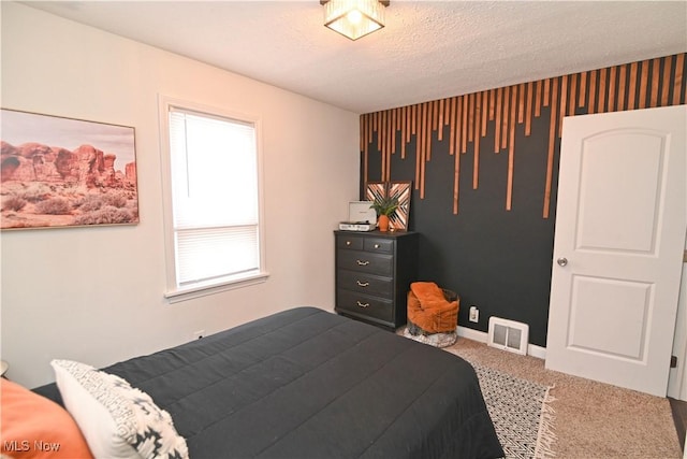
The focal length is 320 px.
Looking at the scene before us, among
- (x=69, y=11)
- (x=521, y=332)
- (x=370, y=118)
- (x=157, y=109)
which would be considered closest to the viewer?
(x=69, y=11)

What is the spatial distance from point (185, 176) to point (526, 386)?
10.2ft

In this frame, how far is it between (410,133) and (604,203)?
195 centimetres

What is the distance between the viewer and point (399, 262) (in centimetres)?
333

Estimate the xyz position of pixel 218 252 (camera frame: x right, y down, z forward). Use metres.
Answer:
(-1.09, 0.20, 2.77)

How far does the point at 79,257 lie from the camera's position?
2.00 metres

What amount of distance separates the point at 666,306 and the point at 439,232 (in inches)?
72.5

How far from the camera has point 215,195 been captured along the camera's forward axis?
2697 millimetres

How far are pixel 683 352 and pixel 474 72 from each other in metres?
2.60

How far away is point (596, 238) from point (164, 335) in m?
3.44

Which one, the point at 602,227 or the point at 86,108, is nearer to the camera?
the point at 86,108

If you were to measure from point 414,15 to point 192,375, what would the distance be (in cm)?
223

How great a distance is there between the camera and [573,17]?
1822 mm

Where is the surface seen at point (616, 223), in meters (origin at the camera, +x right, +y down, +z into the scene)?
(2.09, -0.05, 2.42)

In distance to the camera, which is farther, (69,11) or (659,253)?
(659,253)

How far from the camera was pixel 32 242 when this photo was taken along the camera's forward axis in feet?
5.99

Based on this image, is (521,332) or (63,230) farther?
(521,332)

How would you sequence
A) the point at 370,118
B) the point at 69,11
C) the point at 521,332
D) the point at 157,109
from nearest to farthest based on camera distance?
the point at 69,11 → the point at 157,109 → the point at 521,332 → the point at 370,118

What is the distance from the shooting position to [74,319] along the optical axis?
1.99 meters

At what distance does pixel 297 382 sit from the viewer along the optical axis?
142 cm

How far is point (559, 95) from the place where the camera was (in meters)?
2.73

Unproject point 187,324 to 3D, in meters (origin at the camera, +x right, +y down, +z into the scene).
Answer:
(-1.25, 0.76, 2.54)

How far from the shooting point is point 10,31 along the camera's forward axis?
5.58ft
